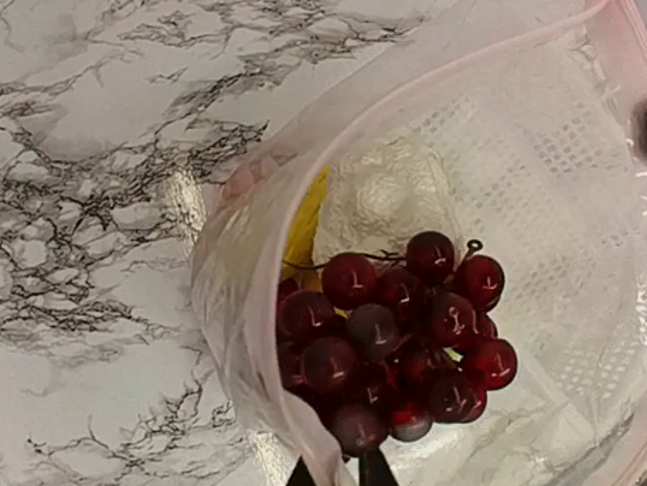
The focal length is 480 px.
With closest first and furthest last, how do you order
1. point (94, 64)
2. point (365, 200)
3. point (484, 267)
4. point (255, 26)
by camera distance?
point (484, 267) < point (365, 200) < point (94, 64) < point (255, 26)

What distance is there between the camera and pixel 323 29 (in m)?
0.450

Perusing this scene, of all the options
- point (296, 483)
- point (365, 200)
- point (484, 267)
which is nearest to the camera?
point (296, 483)

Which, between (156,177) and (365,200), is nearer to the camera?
(365,200)

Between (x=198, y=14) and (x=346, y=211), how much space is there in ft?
1.012

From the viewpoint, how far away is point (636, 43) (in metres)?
0.097

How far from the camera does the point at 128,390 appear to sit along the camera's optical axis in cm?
33.2

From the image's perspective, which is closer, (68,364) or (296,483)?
(296,483)

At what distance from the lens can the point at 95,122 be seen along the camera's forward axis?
14.35 inches

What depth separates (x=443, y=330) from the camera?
16.3 centimetres

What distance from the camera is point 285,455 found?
14.05 inches

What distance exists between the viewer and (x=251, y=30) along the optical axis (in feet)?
1.395

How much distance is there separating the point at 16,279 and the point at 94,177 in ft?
0.341

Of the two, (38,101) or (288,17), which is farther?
(288,17)

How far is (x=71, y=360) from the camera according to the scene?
0.324m

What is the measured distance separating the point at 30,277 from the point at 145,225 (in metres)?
0.103

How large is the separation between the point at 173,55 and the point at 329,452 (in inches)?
15.65

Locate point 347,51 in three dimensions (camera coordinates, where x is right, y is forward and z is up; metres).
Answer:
(0.023, 0.452, 0.191)

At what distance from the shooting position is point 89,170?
35.6 centimetres

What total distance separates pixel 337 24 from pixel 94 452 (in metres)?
0.450

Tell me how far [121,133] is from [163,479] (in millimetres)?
279

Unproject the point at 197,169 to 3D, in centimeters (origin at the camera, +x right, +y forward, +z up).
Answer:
(-10.5, 38.4, 6.0)

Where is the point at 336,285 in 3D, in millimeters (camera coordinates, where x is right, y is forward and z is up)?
(5, 170, -15)
